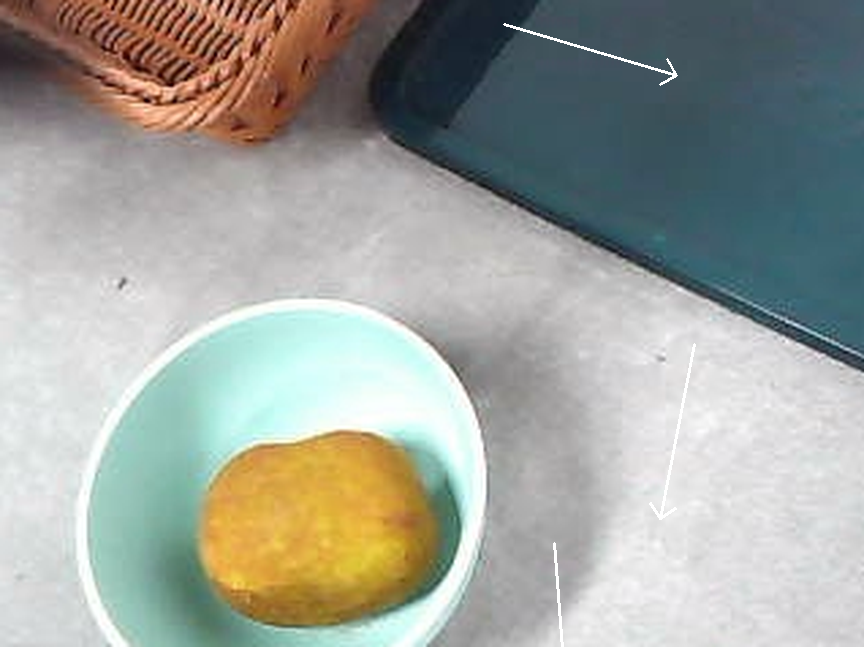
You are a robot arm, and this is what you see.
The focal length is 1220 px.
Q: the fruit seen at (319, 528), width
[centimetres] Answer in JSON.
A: {"answer_cm": 7.0}
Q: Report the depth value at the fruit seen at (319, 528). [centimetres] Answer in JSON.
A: {"answer_cm": 34.5}
